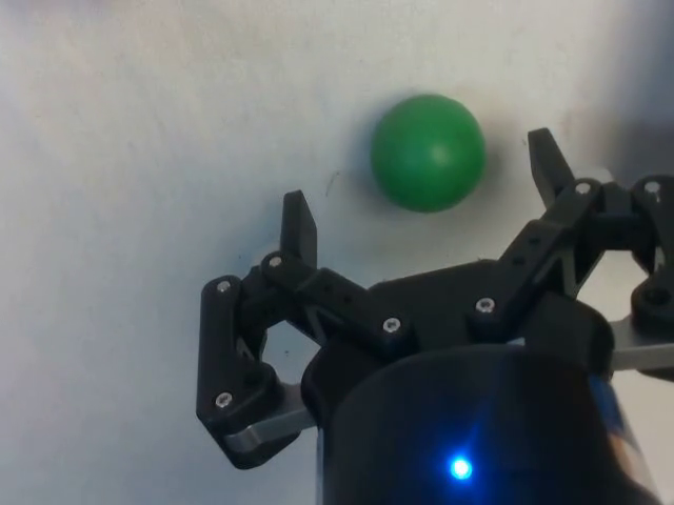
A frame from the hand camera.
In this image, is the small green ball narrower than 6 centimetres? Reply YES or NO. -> YES.
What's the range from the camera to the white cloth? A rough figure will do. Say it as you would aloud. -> Twenty-six centimetres.
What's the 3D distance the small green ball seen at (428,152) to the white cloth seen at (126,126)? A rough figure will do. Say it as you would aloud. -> Twelve centimetres.
